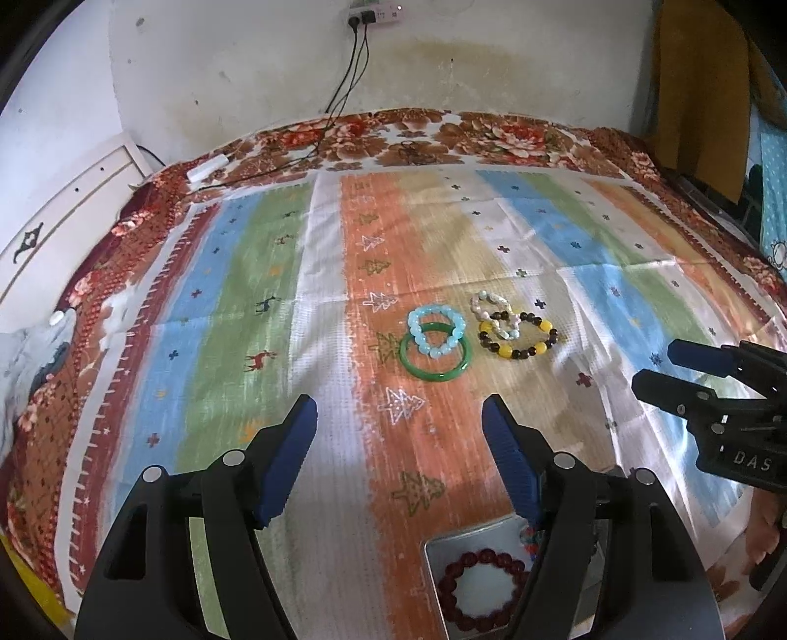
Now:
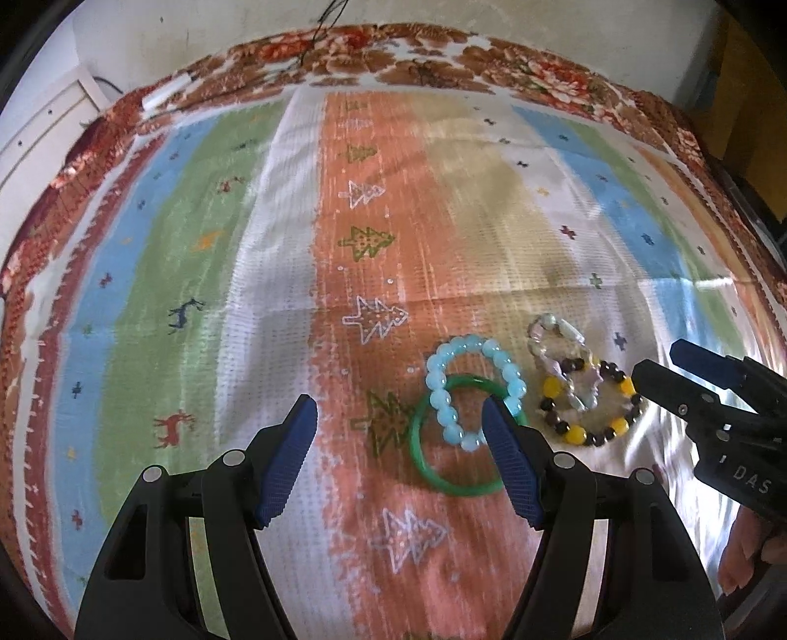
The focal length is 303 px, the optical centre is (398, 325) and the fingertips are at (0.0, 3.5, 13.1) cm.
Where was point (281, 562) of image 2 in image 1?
[324, 418]
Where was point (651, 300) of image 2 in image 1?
[569, 278]
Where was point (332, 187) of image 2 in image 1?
[352, 240]
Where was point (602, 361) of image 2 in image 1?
[523, 312]
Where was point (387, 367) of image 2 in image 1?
[387, 322]
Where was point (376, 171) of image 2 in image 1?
[378, 229]
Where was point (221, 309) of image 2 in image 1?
[292, 300]
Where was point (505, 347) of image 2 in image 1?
[455, 309]
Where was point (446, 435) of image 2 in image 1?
[421, 349]
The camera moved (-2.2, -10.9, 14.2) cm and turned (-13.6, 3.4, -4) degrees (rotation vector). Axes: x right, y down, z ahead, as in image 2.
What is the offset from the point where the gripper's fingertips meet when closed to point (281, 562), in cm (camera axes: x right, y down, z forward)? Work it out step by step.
Same point in image 1: (324, 418)
Lens distortion: too large to triangulate
Depth ~ 11.7 cm
Right of the camera ~ -6.4 cm
Down from the camera ~ 12.9 cm
From the fingertips = (right, down, depth) - fingertips = (-6.4, 12.9, 11.7) - (0.0, 3.5, 13.1) = (-6.4, 9.4, -1.4) cm
Between the fingers? no
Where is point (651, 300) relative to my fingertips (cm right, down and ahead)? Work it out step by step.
Same point in image 1: (569, 278)
Lens distortion: too large to triangulate
Depth ~ 21.8 cm
Right of the camera ~ 24.6 cm
Down from the camera ~ -2.4 cm
From the fingertips = (right, down, depth) - fingertips = (24.6, -2.4, 21.8) - (0.0, 3.5, 13.1) = (24.6, -5.9, 8.7) cm
Between the fingers? no
